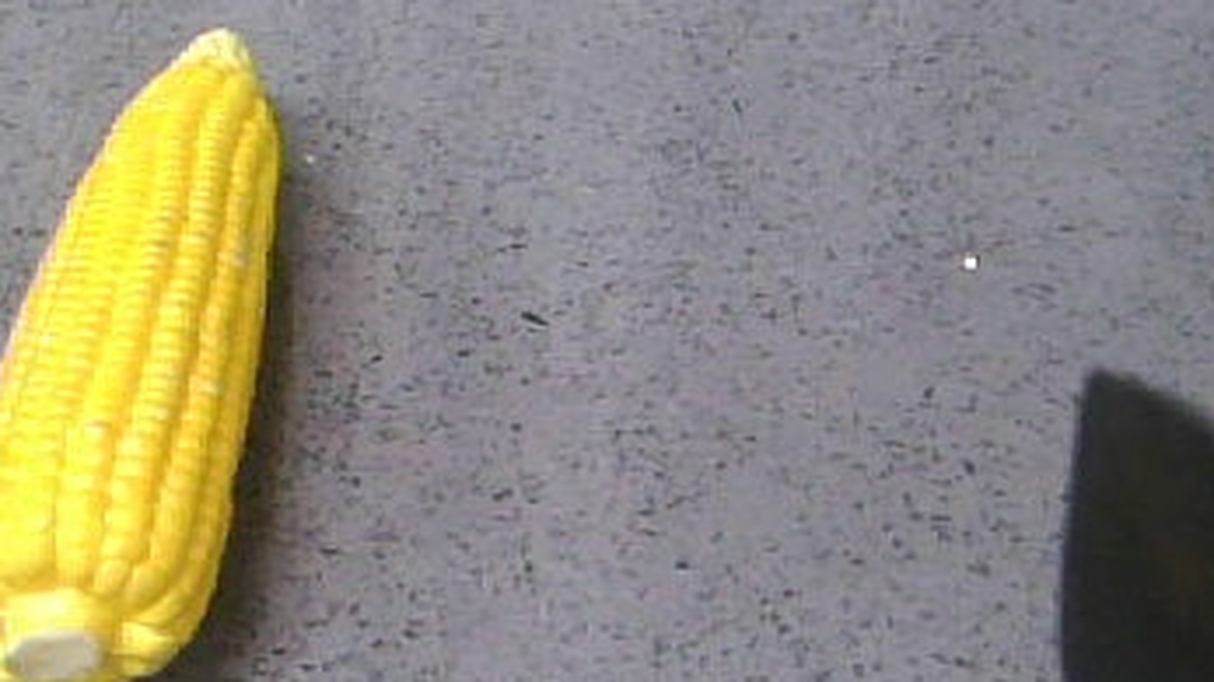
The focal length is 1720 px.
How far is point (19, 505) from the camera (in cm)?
29.2
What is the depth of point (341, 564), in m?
0.340
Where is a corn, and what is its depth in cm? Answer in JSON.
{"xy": [103, 456], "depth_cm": 29.9}
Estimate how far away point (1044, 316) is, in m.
0.395
